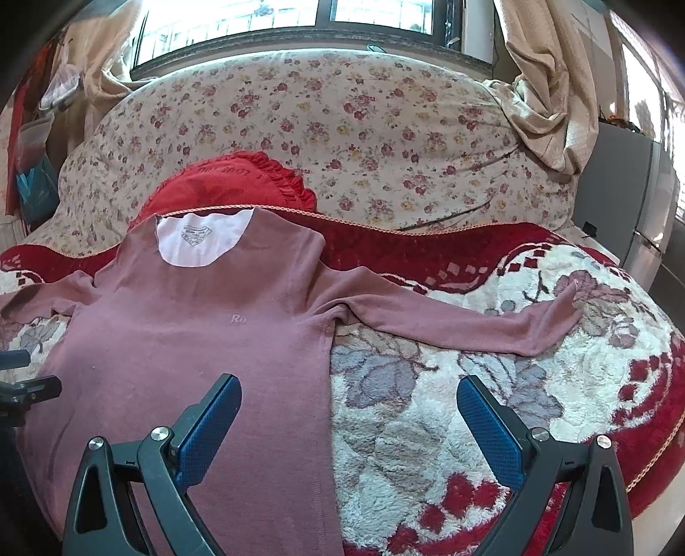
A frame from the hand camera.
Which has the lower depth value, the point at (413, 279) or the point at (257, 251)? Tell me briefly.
Pretty sure it's the point at (257, 251).

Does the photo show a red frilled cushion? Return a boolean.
True

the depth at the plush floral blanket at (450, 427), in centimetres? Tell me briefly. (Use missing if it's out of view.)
Its depth is about 20 cm.

